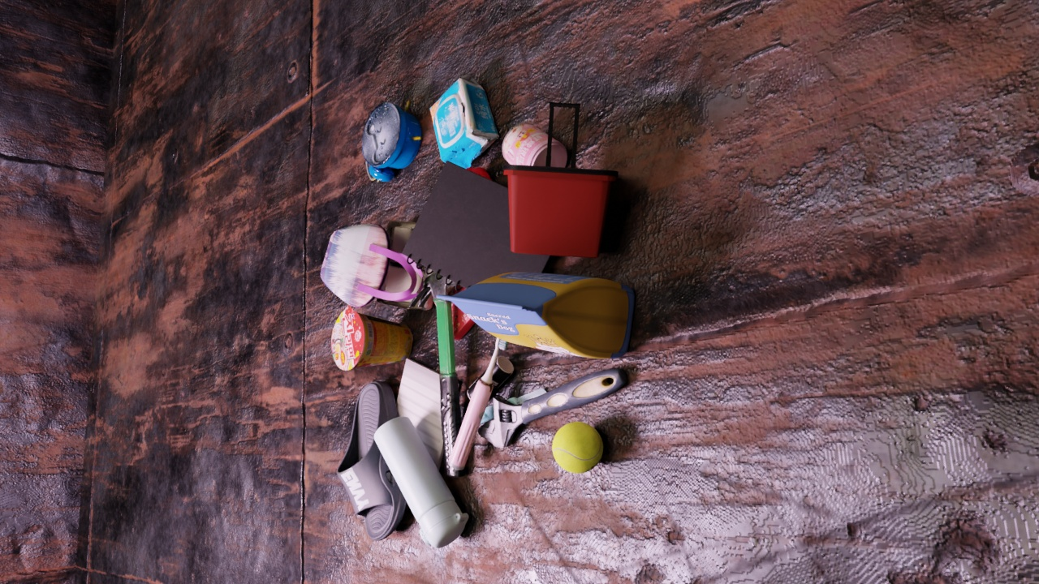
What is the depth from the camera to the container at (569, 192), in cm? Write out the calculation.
Edges: (560, 103), (560, 256)
Real size across the line of sight ≈ 20.0 cm
Apparent size = 256 − 103 = 153 px
Focal length ≈ 740 px
Depth = focal length × real size ÷ apparent size = 740 × 20.0 ÷ 153 = 96.7 cm
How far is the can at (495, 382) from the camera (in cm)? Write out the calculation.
Edges: (507, 358), (468, 398)
Real size across the line of sight ≈ 8.4 cm
Apparent size = √((507 − 468)² + (398 − 358)²) = 56 px
Depth = focal length × real size ÷ apparent size = 740 × 8.4 ÷ 56 = 111.0 cm
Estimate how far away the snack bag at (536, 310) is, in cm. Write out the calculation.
Edges: (438, 296), (633, 315)
Real size across the line of sight ≈ 24.7 cm
Apparent size = √((633 − 438)² + (315 − 296)²) = 196 px
Depth = focal length × real size ÷ apparent size = 740 × 24.7 ÷ 196 = 93.3 cm
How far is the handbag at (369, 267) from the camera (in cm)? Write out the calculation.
Edges: (320, 273), (422, 273)
Real size across the line of sight ≈ 16.5 cm
Apparent size = 422 − 320 = 102 px
Depth = focal length × real size ÷ apparent size = 740 × 16.5 ÷ 102 = 119.7 cm
